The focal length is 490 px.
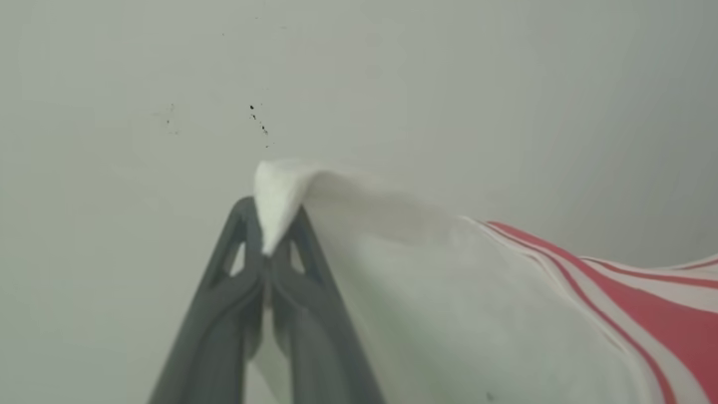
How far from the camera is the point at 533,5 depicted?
22.19 inches

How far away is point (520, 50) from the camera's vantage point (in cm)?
56.4

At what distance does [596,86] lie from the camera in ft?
1.959

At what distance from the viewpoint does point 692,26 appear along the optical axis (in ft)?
2.044

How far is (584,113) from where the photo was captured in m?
0.596

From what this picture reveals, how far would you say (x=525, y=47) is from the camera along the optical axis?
56.5cm
